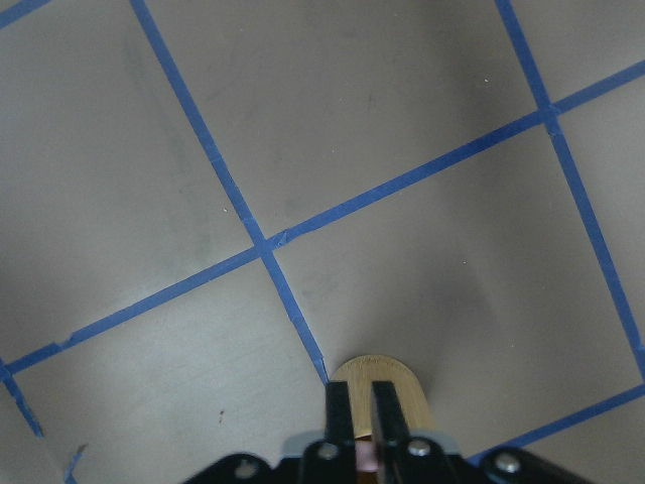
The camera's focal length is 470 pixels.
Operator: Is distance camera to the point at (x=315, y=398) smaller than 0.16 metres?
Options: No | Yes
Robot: No
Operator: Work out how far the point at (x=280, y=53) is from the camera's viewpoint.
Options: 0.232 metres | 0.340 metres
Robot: 0.340 metres
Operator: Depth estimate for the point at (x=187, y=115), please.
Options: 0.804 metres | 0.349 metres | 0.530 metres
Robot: 0.349 metres
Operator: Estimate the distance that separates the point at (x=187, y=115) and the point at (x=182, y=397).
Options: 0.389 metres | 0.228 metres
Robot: 0.228 metres
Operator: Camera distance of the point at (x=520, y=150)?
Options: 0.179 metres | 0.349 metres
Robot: 0.349 metres
